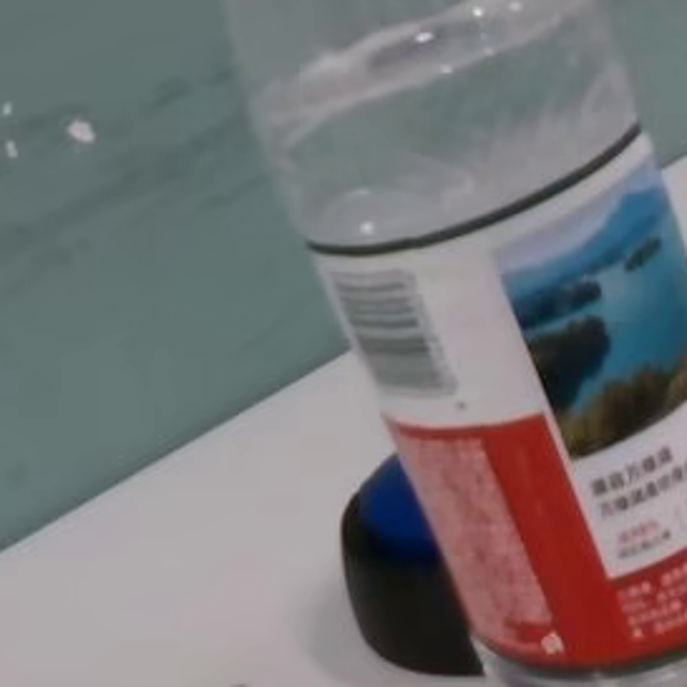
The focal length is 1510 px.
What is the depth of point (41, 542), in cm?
54.4
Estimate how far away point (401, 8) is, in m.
0.25
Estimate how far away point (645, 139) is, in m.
0.26
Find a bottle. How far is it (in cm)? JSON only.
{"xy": [444, 114], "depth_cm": 24.8}
